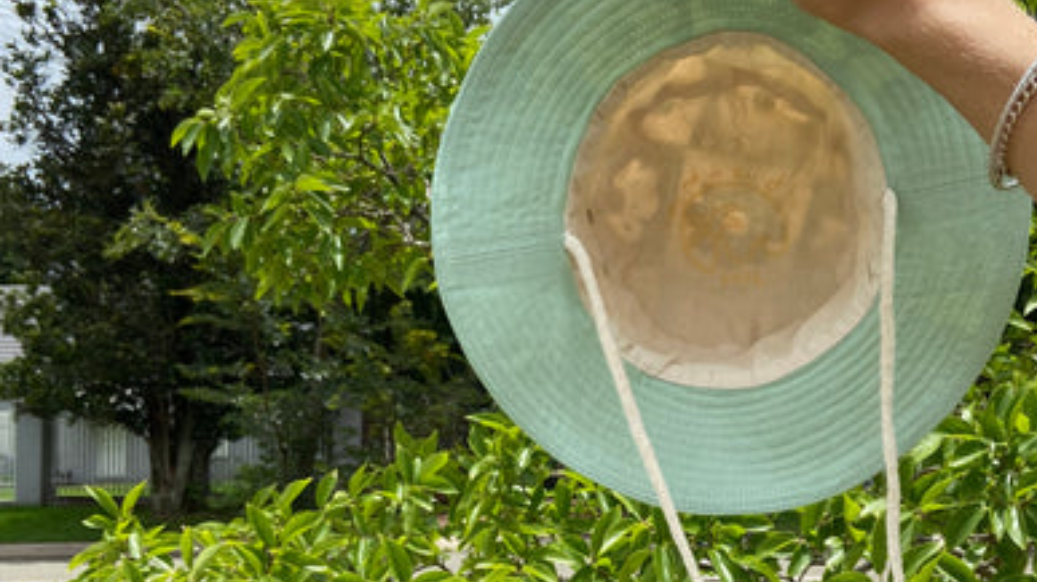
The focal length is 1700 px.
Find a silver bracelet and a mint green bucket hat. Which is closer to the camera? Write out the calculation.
Silver bracelet: at (1022, 103), depth ≈ 70.0 cm
Mint green bucket hat: at (711, 226), depth ≈ 98.6 cm
Depths: 70.0 < 98.6
Closer to the camera: silver bracelet
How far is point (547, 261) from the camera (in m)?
0.959
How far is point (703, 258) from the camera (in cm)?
99.1
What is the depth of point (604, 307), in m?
0.960
